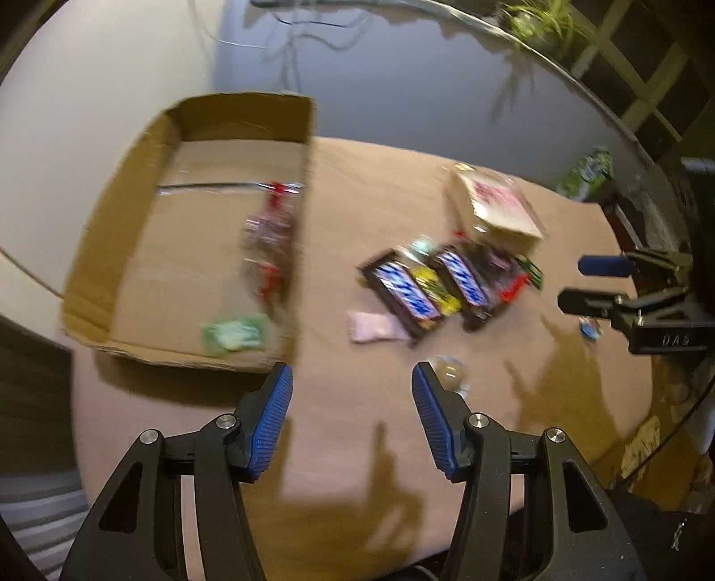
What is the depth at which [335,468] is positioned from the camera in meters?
0.165

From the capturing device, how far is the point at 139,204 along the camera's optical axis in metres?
0.188

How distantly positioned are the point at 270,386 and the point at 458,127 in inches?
32.00

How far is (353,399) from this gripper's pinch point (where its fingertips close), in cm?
6.6

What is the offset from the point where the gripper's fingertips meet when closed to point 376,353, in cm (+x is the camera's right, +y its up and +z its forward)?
(1.8, -0.5, 7.2)

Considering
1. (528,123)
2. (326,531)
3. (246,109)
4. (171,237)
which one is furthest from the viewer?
(528,123)

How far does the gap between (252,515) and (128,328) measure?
169 mm

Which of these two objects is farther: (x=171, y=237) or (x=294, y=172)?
(x=294, y=172)

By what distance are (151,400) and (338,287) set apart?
0.173m

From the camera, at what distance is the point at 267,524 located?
0.137 m

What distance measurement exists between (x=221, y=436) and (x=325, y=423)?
12.2 centimetres

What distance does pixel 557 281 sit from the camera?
0.279m

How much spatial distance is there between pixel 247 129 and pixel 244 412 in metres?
0.292

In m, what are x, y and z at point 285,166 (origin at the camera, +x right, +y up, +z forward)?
(-0.068, 0.135, 0.249)

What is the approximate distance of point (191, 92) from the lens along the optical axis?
12.12 inches

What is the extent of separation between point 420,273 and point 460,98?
0.627 meters

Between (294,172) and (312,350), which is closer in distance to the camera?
(312,350)

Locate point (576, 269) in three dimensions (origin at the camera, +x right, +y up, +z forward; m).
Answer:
(0.327, 0.045, 0.302)

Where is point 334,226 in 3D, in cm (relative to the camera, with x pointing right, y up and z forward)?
(-1.6, 6.5, 23.7)

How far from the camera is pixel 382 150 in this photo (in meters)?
0.291

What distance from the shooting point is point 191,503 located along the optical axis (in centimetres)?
13.0

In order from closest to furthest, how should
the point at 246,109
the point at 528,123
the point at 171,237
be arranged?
the point at 171,237, the point at 246,109, the point at 528,123

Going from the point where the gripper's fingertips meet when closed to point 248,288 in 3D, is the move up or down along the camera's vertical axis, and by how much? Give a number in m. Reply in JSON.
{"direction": "up", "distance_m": 0.044}

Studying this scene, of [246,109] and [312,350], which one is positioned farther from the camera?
[246,109]

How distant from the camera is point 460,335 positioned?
0.222 meters

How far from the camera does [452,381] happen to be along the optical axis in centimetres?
20.4

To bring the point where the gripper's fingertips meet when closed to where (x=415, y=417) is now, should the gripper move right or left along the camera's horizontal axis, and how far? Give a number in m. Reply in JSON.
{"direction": "right", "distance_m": 0.048}
